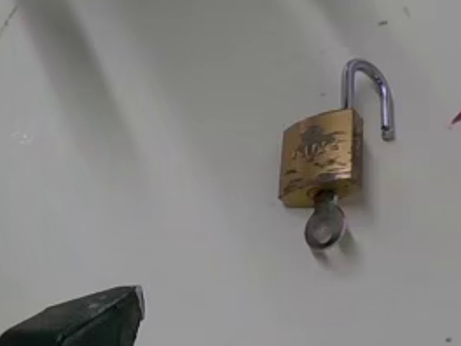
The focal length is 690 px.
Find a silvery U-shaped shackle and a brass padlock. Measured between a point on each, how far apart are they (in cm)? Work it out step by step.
Silvery U-shaped shackle: at (358, 67), depth ≈ 22.4 cm
Brass padlock: at (323, 145), depth ≈ 19.6 cm
Offset across the image ≈ 3.2 cm
Depth offset = 22.4 − 19.6 = 2.8 cm
Straight-line distance = √(offset across the image² + depth offset²) = √(3.2² + 2.8²) = 4.3 cm
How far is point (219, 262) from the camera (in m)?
0.19
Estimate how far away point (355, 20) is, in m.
0.24
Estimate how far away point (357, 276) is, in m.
0.19
